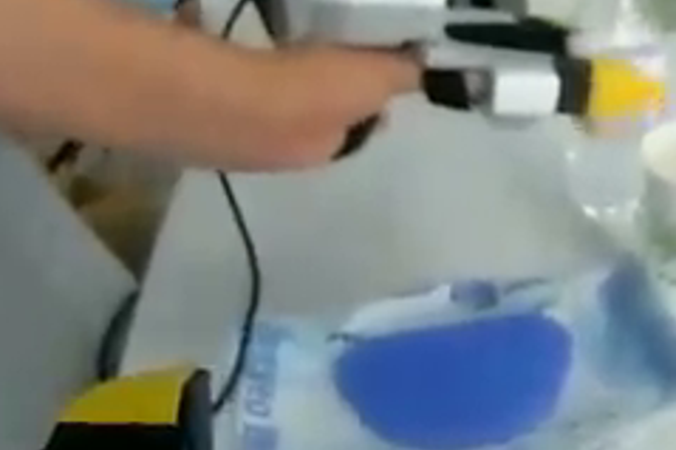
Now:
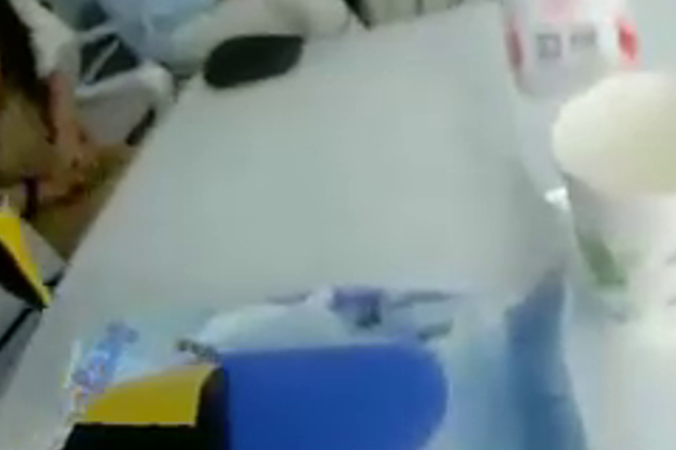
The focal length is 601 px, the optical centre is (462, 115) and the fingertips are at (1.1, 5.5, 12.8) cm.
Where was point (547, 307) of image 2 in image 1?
[634, 275]
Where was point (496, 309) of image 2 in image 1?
[590, 285]
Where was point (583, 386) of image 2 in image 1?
out of view
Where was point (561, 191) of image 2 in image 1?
[614, 202]
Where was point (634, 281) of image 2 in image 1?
out of view
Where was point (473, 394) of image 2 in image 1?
[590, 341]
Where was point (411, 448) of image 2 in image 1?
[552, 384]
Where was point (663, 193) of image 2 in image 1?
out of view
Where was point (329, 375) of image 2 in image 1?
[467, 342]
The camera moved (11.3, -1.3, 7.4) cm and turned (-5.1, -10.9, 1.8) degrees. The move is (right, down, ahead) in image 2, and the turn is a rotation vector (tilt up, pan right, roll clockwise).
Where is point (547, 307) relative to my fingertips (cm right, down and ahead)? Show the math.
Same point in image 1: (634, 275)
Lens distortion: small
Without the rotation = (634, 275) rotated by (5.1, 10.9, -1.8) degrees = (766, 221)
Parallax in x = 766 - 547 = 219 px
Pixels from centre = 766 - 462 = 304 px
Depth = (focal length * move right - pixels from centre * move ahead) / parallax = (601 * 11.3 - 304 * 7.4) / 219 = (6791.3 - 2249.6) / 219 = 4541.7 / 219 = 20.7 cm
Right of the camera: about 3.1 cm
Down from the camera: about 6.9 cm
From the fingertips = (right, down, depth) - fingertips = (3.1, 6.9, 20.7) - (1.1, 5.5, 12.8) = (2.0, 1.4, 7.9) cm
Between the fingers? no
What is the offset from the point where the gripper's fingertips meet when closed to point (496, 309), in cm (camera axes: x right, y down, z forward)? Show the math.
Same point in image 1: (590, 285)
Lens distortion: small
Without the rotation = (590, 285) rotated by (5.1, 10.9, -1.8) degrees = (717, 231)
Parallax in x = 717 - 496 = 221 px
Pixels from centre = 717 - 462 = 255 px
Depth = (focal length * move right - pixels from centre * move ahead) / parallax = (601 * 11.3 - 255 * 7.4) / 221 = (6791.3 - 1887) / 221 = 4904.3 / 221 = 22.2 cm
Right of the camera: about 1.3 cm
Down from the camera: about 7.5 cm
From the fingertips = (right, down, depth) - fingertips = (1.3, 7.5, 22.2) - (1.1, 5.5, 12.8) = (0.2, 2.0, 9.4) cm
Between the fingers? no
